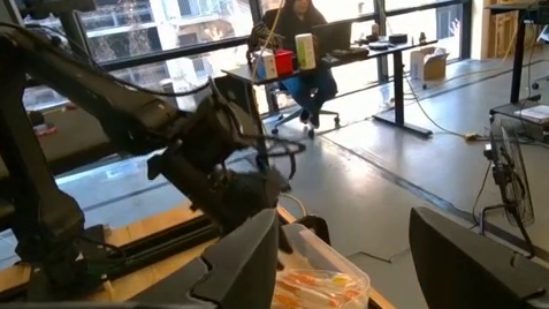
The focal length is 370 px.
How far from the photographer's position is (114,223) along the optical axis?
2587mm

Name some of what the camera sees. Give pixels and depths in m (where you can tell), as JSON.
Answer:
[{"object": "clear bin", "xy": [313, 288]}, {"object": "person", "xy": [298, 21], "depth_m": 2.762}]

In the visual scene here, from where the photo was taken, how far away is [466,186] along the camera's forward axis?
228.0 centimetres

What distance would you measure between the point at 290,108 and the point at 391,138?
3.842 ft

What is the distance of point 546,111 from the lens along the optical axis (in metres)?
2.75

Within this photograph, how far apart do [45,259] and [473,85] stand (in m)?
4.54

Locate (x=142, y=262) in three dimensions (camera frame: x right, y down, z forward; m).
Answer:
(-0.241, 0.198, 0.710)

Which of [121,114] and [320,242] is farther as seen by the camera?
[320,242]

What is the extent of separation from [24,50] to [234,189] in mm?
311

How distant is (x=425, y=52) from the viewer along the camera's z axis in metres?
4.59

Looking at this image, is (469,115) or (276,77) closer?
(276,77)

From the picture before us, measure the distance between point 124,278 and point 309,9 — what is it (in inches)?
98.94

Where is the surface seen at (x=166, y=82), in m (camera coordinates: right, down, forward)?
(-1.011, -0.682, 3.654)

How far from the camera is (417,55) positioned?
4583 millimetres

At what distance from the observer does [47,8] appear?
1.16 m

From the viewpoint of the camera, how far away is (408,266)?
1.74 m

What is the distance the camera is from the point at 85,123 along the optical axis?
3.813ft

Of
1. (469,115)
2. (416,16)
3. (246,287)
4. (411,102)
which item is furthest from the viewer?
(416,16)
